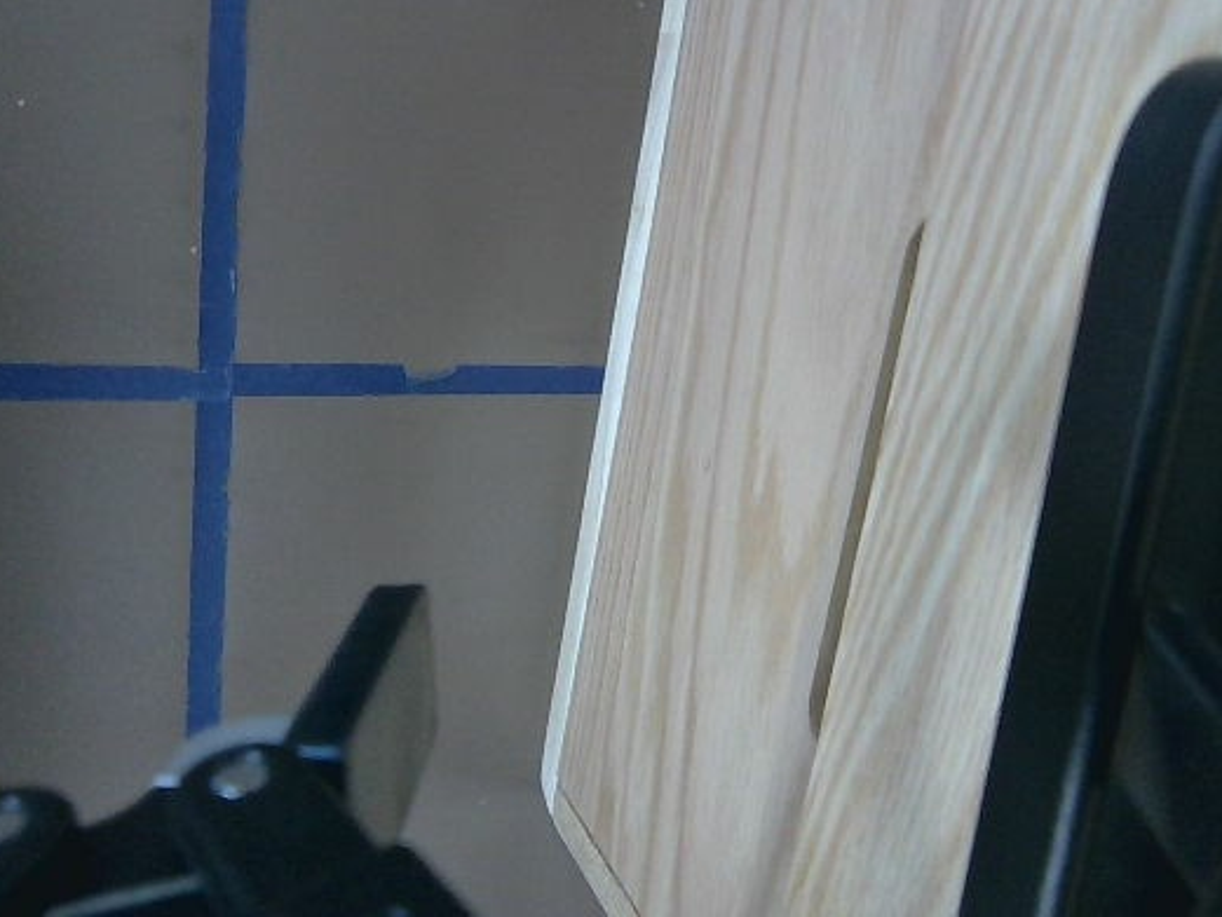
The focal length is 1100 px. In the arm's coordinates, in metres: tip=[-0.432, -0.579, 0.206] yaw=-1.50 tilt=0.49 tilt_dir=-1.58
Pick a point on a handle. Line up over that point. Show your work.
Handle: pixel (1150, 498)
Going straight down, the gripper lands at: (419, 339)
Gap right in the image ~ 0.030 m
Gap up in the image ~ 0.027 m, ignoring height (the point only appears below the landing spot because of the viewpoint)
Image right, in the arm's axes = (cos(yaw), sin(yaw)) = (cos(-1.50), sin(-1.50)) = (0.071, -0.997)
Image up, in the arm's axes = (-sin(yaw), cos(yaw)) = (0.997, 0.071)
Move = gap right * image right + gap up * image up = 0.030 * (0.071, -0.997) + 0.027 * (0.997, 0.071) = (0.029, -0.028) m
Goal = tip + move = (-0.432, -0.579) + (0.029, -0.028) = (-0.403, -0.607) m
Distance to move = sqrt(0.029**2 + (-0.028)**2) = 0.040 m
Lined up before the move (within 0.02 m)? 0.040 >= 0.02, so no
